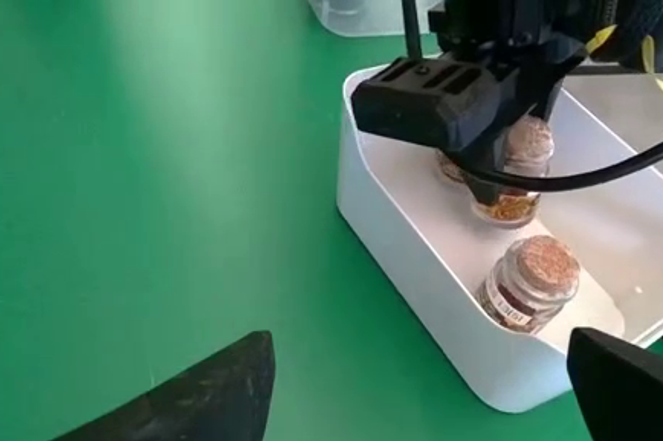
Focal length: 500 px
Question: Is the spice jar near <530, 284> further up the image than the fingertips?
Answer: yes

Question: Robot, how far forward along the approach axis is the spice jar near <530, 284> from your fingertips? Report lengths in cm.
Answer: 13

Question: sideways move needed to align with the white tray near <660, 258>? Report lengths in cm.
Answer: 16 right

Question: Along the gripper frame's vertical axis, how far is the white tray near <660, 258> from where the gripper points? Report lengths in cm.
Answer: 3 down

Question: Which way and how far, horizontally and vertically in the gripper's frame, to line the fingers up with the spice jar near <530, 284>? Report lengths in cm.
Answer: 7 right, 3 down

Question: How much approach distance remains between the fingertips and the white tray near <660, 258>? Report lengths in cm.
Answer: 17

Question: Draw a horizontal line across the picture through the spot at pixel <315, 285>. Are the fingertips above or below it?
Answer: below

